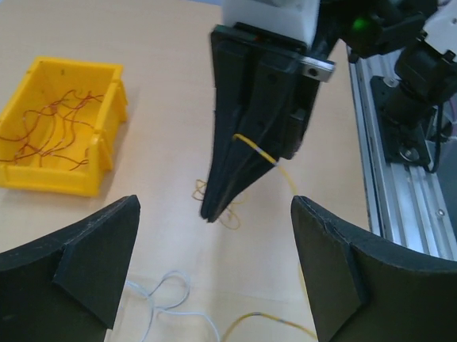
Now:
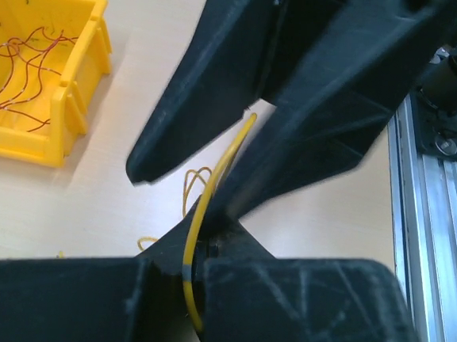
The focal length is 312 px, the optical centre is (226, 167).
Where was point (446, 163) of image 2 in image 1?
[411, 168]
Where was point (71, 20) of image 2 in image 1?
[95, 83]
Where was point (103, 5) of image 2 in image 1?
[120, 70]
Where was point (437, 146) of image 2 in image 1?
[401, 154]
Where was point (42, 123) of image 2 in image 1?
[78, 163]
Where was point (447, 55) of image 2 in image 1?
[399, 80]
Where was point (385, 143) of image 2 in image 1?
[359, 158]
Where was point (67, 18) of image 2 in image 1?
[93, 82]
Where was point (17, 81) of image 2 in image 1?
[57, 132]
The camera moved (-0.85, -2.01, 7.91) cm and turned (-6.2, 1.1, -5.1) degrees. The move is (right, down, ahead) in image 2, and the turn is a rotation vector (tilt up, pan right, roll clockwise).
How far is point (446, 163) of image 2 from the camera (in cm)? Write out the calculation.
Same point in image 1: (411, 168)
Lens distortion: small
With the camera's turn undone = (411, 168) rotated by (6.2, -1.1, 5.1) degrees = (404, 150)
Shift in x = 404 - 446 = -42 px
Pixels from centre = 404 - 226 = 178 px
Depth = (focal length * move right - pixels from centre * move ahead) / shift = (312 * (-0.85) - 178 * 7.91) / (-42) = (-265.2 - 1407.98) / (-42) = -1673.18 / (-42) = 39.8 cm
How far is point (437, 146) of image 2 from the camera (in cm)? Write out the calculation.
Same point in image 1: (401, 154)
Lens distortion: small
With the camera's turn undone = (401, 154) rotated by (6.2, -1.1, 5.1) degrees = (396, 136)
Shift in x = 396 - 437 = -41 px
Pixels from centre = 396 - 226 = 170 px
Depth = (focal length * move right - pixels from centre * move ahead) / shift = (312 * (-0.85) - 170 * 7.91) / (-41) = (-265.2 - 1344.7) / (-41) = -1609.9 / (-41) = 39.3 cm
